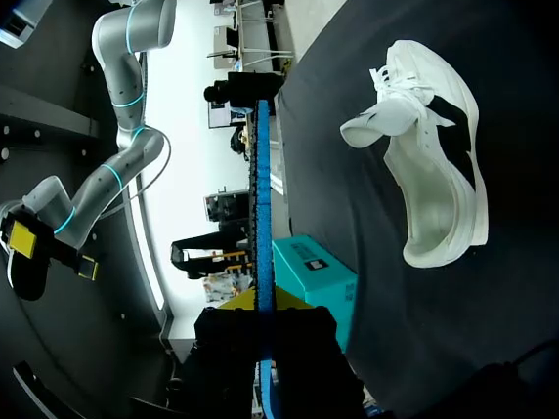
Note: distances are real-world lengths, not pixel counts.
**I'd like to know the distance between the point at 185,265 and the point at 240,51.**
About 9.9 ft

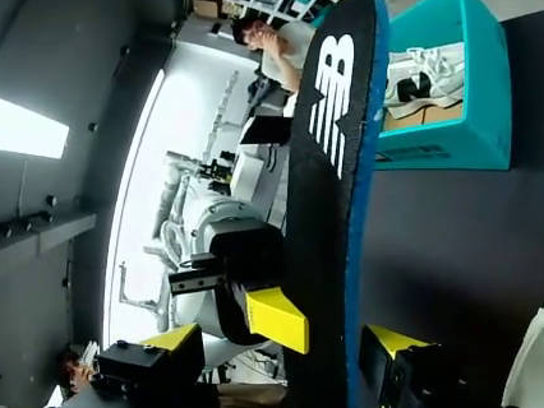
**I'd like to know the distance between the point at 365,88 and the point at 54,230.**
About 12.8 ft

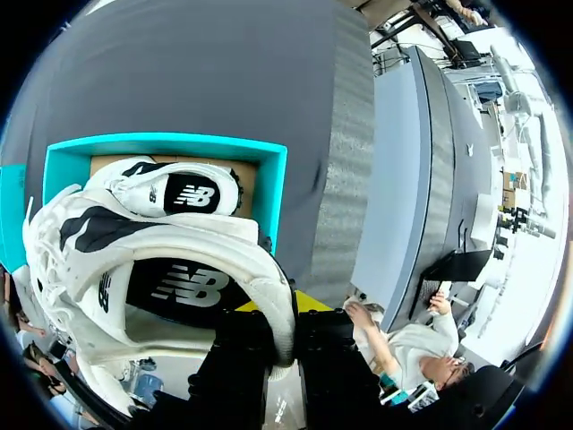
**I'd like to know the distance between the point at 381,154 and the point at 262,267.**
About 2.7 ft

